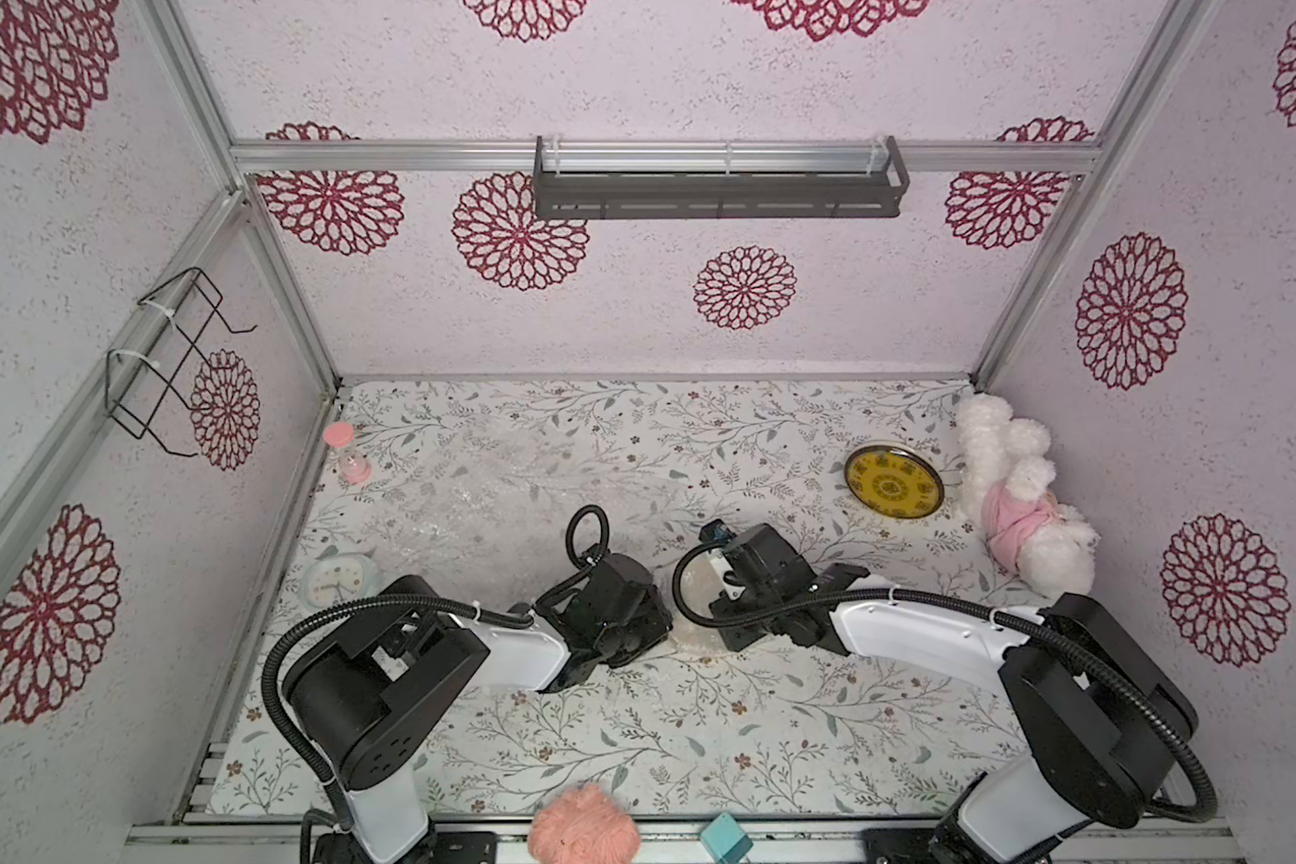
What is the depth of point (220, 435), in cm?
96.4
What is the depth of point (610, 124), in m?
0.929
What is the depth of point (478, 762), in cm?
83.3
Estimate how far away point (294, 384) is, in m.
1.179
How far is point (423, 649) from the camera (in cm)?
53.2
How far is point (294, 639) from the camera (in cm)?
46.4
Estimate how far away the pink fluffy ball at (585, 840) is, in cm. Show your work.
True size ≈ 11.7 cm
Edges: (530, 840), (640, 840)
Size in pixels = 640 - 530 = 110 px
Focal length ≈ 690 px
Depth = focal length · true size / size in pixels = 690 · 11.7 / 110 = 73.4 cm
